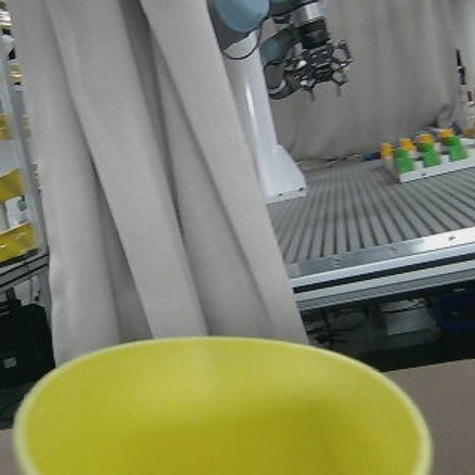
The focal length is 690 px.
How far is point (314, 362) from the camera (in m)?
0.154
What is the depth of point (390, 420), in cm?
12.9
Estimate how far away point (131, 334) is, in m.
1.020
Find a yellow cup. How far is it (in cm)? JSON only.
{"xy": [191, 447], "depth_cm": 16.0}
